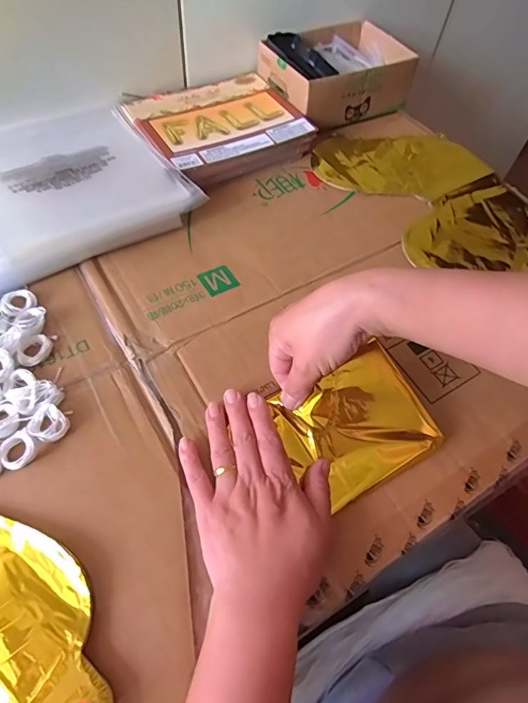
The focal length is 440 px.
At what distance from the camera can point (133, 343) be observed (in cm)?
40.7

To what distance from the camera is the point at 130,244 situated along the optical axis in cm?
47.3

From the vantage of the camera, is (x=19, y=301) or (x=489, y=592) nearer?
(x=19, y=301)

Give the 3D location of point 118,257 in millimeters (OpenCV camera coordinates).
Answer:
(-153, -98, 464)

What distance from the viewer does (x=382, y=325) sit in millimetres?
301

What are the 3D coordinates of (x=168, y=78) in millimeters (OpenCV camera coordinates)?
(-132, -375, 610)

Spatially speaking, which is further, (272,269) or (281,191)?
(281,191)

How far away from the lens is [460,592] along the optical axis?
18.95 inches

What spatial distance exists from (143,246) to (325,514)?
0.326 metres

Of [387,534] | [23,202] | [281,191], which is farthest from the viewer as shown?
[281,191]

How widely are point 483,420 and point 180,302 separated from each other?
30.3cm

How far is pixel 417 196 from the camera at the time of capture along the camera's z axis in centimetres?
54.6

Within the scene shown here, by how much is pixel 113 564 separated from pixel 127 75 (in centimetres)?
59.5

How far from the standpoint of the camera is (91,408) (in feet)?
1.212

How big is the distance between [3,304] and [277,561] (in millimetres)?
333

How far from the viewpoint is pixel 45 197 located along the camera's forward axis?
18.44 inches

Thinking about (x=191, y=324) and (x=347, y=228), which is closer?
(x=191, y=324)

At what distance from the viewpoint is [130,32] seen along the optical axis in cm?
57.9

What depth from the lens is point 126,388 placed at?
0.383 metres

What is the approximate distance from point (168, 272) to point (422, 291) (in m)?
0.270

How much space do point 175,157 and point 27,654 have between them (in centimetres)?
47.7

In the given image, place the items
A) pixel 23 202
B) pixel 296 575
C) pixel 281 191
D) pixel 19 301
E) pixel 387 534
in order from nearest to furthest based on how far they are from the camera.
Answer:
pixel 296 575
pixel 387 534
pixel 19 301
pixel 23 202
pixel 281 191

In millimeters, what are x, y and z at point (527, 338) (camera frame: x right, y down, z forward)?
(152, -8, 255)
